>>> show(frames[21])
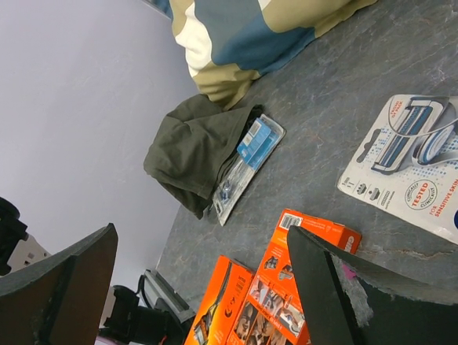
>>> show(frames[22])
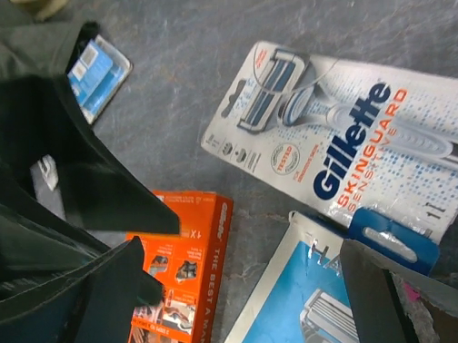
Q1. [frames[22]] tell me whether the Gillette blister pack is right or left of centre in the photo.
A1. Right.

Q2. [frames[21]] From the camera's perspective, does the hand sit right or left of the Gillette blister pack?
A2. Left.

